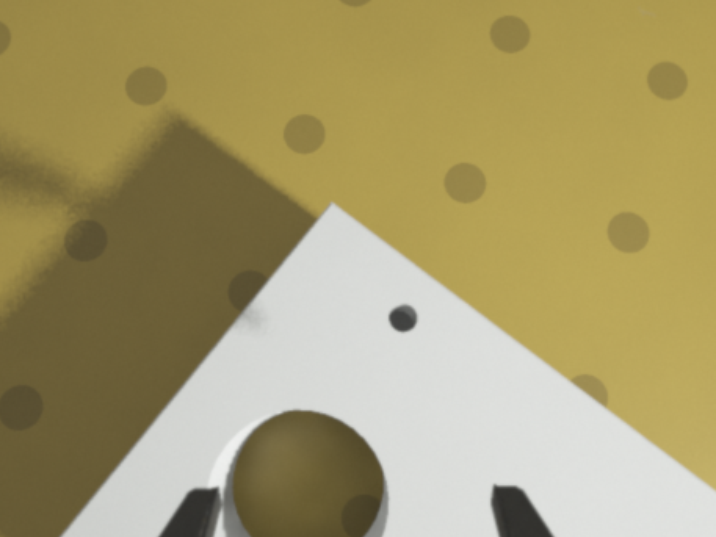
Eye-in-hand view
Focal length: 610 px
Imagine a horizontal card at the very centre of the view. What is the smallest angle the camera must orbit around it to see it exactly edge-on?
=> 78 deg.
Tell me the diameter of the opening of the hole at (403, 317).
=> 0.006 metres.
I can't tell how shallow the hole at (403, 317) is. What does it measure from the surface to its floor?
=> 0.011 metres.
